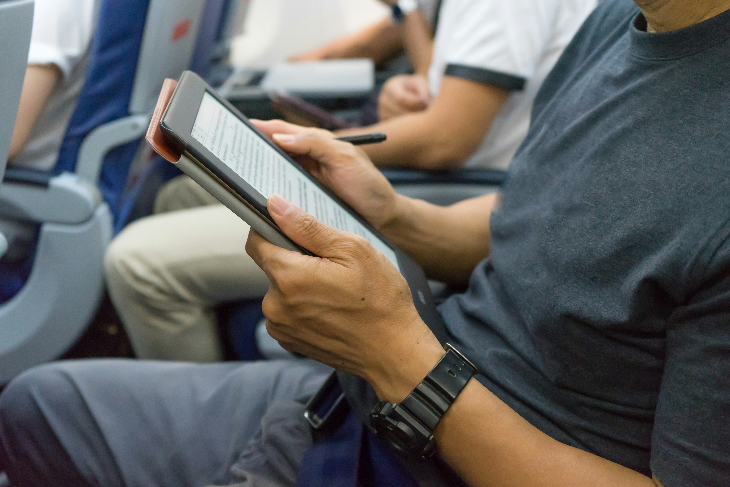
Longest visible extent of the tablet case located at 263,225, in mm? -> 206 millimetres or so.
What's the as-the-crow-flies distance from the red leather cover located at 155,124 to the black wristwatch located at 422,407, in mm? -> Somewhere around 225 millimetres.
